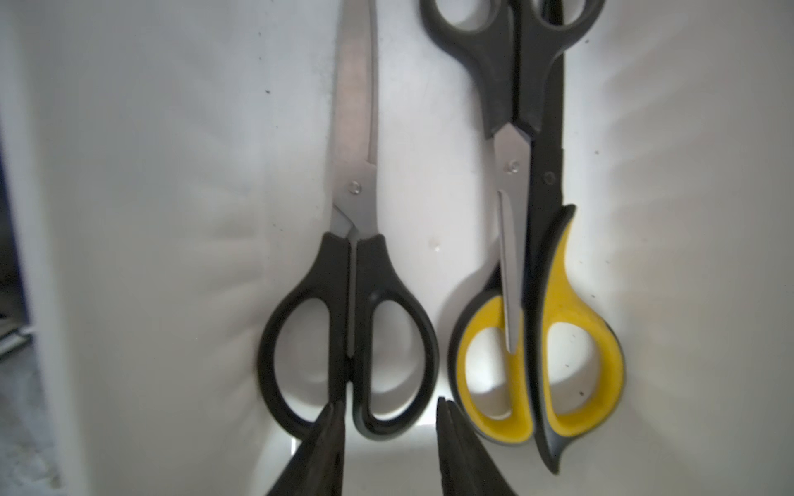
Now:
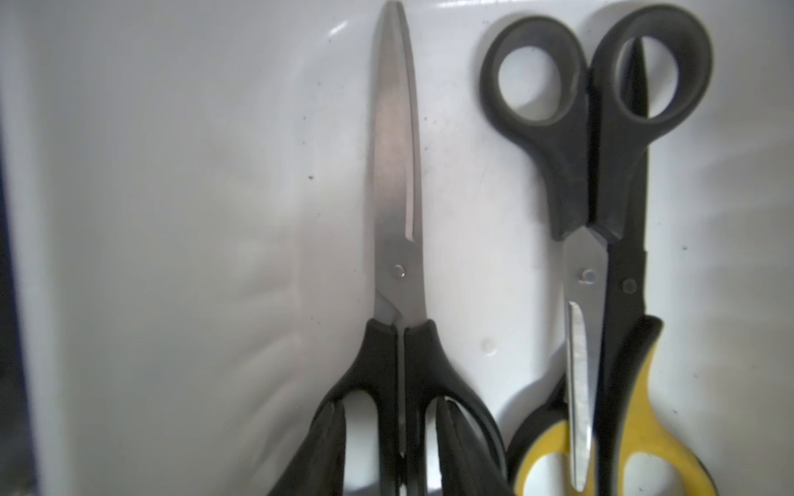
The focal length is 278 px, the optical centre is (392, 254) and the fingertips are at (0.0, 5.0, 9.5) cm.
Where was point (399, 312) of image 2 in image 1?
[354, 226]
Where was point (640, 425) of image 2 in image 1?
[558, 294]
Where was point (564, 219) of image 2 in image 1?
[492, 116]
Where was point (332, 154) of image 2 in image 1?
[288, 69]
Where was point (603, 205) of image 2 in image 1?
[524, 102]
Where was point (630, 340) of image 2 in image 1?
[551, 227]
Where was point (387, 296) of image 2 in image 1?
[344, 210]
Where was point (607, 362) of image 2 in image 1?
[533, 247]
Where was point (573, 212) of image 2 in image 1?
[499, 109]
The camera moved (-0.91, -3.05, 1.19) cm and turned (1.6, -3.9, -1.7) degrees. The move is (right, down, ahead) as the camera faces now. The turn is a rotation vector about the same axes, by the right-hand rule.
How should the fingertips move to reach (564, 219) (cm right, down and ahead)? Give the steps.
Same point in image 1: (492, 116)
Lens distortion: small, but non-square pixels can throw off triangulation
Estimated depth: about 8.8 cm
Right of the camera = (x - centre x) * depth / focal length = (564 - 392) * 8.8 / 278 = 5.4 cm
Down from the camera = (y - centre y) * depth / focal length = (219 - 254) * 8.8 / 278 = -1.1 cm
Offset = (right, down, depth) - fingertips = (5.4, -1.1, 8.8) - (0.0, 5.0, 9.5) = (5.4, -6.1, -0.7) cm
Would the fingertips close on that exact spot? no
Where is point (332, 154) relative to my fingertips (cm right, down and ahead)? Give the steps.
Same point in image 1: (288, 69)
Lens distortion: small, but non-square pixels can throw off triangulation
Estimated depth: about 9.6 cm
Right of the camera: about -2.1 cm
Down from the camera: about -3.2 cm
Offset = (right, down, depth) - fingertips = (-2.1, -3.2, 9.6) - (0.0, 5.0, 9.5) = (-2.1, -8.2, 0.1) cm
Would the fingertips close on that exact spot? no
